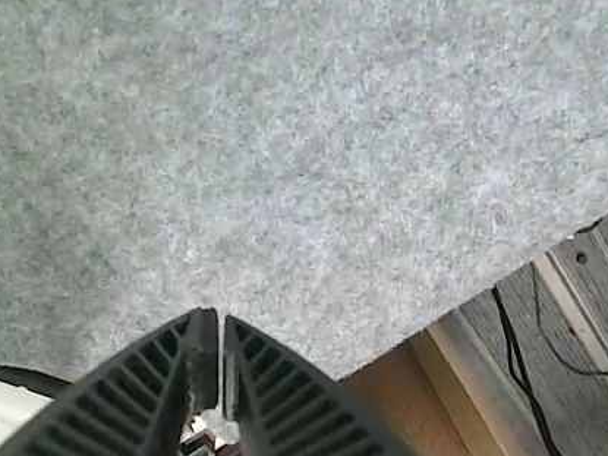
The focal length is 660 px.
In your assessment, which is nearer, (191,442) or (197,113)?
(197,113)

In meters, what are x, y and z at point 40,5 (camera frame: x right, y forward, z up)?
(-0.083, 0.203, 0.070)

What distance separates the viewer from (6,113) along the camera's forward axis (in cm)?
21.3

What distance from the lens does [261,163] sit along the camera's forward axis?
0.23 metres

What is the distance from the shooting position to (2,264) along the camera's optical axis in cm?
23.0

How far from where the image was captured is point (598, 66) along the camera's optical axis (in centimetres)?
23.3

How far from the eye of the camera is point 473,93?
0.758ft

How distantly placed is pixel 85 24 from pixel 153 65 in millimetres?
24

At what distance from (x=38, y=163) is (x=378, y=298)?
0.436ft

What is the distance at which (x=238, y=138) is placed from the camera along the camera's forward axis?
226 mm

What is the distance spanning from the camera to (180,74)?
216 millimetres

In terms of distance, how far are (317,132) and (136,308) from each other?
0.09 m

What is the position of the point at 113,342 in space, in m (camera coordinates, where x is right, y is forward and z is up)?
(-0.072, 0.246, -0.043)

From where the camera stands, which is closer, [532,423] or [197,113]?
[197,113]

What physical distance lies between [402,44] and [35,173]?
13.1cm

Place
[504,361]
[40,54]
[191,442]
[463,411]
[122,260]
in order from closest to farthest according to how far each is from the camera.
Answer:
[40,54]
[122,260]
[191,442]
[463,411]
[504,361]

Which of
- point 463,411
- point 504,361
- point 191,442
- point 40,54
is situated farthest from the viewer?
point 504,361

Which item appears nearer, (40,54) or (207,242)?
(40,54)

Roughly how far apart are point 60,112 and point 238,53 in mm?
62

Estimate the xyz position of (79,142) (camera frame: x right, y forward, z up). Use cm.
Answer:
(-7.6, 21.9, 2.9)

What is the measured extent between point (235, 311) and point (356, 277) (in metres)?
0.05

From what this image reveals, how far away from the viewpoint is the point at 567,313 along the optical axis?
113.8 centimetres

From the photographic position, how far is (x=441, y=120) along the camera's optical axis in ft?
0.77
